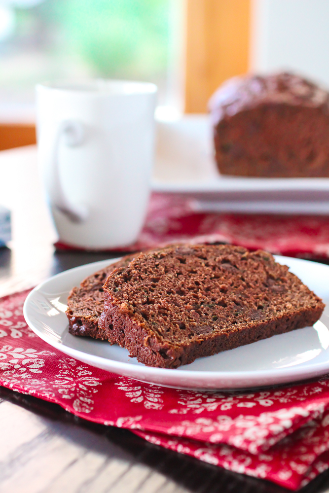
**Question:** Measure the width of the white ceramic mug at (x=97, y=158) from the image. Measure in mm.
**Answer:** 75 millimeters

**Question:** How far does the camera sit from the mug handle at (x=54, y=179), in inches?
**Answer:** 22 inches

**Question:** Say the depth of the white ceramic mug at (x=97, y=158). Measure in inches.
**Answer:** 22 inches

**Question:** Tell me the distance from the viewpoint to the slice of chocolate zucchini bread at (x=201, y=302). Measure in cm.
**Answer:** 43 centimeters

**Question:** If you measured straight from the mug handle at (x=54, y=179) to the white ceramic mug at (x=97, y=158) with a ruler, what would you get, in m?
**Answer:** 0.03 meters

